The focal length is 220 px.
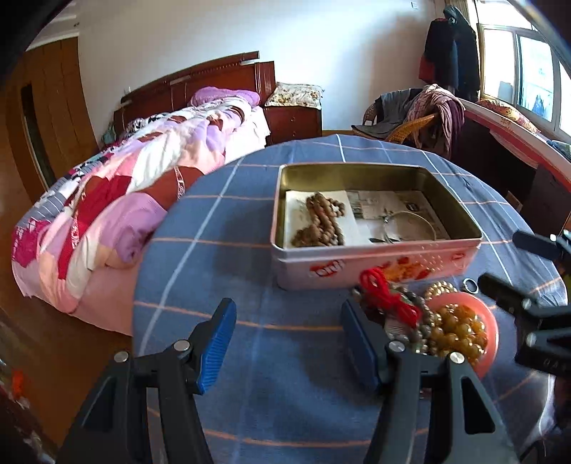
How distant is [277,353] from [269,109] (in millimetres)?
2104

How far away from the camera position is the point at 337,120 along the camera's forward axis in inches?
84.12

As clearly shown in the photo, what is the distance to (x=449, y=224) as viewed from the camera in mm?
206

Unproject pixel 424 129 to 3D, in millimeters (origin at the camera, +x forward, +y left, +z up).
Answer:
(870, -719, 613)

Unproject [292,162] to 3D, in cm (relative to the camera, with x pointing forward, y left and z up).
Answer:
(35.7, -0.7, 14.3)

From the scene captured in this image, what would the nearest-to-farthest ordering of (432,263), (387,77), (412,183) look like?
(432,263) < (412,183) < (387,77)

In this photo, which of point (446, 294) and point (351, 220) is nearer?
point (446, 294)

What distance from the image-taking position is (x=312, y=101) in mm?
1669

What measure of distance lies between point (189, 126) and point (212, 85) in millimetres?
1487

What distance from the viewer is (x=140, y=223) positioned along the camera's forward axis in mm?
411

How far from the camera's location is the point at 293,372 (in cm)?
12.9

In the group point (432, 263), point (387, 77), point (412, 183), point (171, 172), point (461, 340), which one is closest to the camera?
point (461, 340)

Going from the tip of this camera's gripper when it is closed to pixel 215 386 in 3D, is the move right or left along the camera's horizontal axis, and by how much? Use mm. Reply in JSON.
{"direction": "left", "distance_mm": 48}

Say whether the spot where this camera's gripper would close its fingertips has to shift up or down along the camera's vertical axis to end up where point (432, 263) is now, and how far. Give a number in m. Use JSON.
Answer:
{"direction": "up", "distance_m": 0.019}

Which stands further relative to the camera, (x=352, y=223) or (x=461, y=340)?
(x=352, y=223)

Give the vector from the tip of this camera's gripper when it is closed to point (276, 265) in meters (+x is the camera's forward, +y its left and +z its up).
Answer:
(0.037, 0.008, 0.020)

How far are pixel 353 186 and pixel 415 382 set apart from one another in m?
0.27

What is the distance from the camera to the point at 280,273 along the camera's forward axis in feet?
0.56

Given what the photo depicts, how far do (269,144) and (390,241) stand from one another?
206.7 cm

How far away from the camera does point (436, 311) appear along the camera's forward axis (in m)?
0.13

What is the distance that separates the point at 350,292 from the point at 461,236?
144 millimetres

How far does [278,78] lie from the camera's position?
1.80 m

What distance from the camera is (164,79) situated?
5.268 ft

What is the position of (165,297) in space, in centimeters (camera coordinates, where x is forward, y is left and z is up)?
(17.4, 11.1, -4.7)

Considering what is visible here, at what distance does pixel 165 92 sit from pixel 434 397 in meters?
2.77

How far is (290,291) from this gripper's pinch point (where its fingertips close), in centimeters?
5.4

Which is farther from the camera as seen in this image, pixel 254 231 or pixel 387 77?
pixel 387 77
